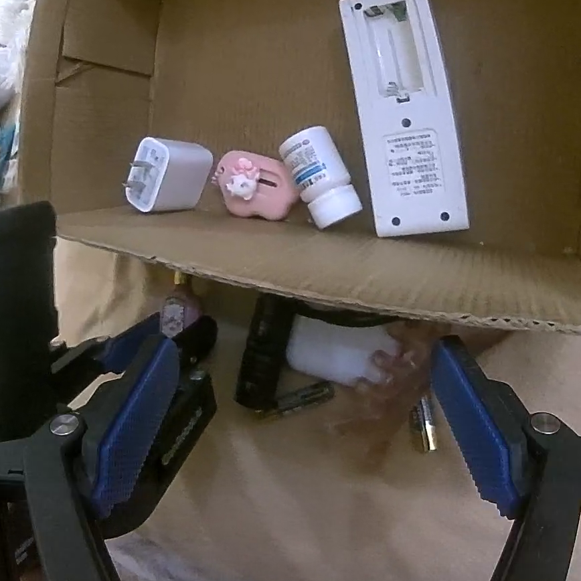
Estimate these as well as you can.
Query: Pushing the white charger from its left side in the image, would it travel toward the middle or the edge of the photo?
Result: the middle
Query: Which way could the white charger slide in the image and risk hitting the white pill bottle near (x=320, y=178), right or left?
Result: right
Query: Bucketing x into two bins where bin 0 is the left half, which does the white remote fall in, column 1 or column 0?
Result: column 1
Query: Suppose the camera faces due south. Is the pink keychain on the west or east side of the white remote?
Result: east
